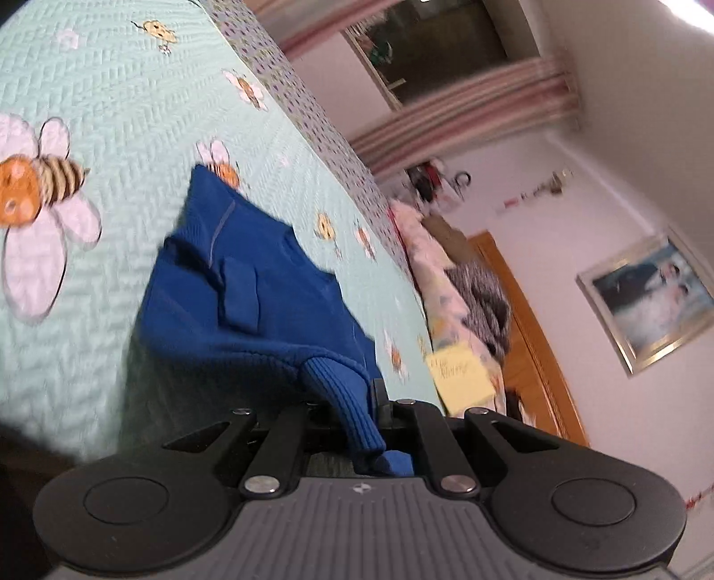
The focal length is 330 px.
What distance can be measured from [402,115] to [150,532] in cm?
274.1

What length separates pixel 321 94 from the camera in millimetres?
2180

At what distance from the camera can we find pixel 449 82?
2.529 m

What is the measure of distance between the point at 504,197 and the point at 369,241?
6.233ft

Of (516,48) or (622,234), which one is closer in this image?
(622,234)

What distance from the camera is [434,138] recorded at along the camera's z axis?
7.878ft

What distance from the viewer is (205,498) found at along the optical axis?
52 mm

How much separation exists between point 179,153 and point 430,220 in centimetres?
161.8

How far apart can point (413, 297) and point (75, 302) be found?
1.252 metres

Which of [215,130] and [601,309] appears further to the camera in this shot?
[601,309]

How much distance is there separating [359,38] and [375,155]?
1.014 metres

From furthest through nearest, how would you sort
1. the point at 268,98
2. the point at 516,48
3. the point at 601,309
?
the point at 516,48
the point at 601,309
the point at 268,98

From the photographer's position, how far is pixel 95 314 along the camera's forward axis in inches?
7.52

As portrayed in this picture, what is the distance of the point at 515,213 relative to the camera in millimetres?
2298

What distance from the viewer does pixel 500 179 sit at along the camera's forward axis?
8.293 feet

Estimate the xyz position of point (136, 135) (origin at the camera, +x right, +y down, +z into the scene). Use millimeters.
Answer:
(-261, -202, 285)

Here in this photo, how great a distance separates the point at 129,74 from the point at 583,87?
121.57 inches

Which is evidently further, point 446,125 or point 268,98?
point 446,125

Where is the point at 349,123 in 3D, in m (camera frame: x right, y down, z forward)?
(-0.089, -1.479, 2.383)

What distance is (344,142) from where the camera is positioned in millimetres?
1560

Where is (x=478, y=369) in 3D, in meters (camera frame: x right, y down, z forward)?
(0.426, 0.221, 1.141)

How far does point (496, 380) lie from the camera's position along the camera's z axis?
117.4 centimetres

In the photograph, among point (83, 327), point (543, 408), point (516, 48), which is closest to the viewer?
point (83, 327)
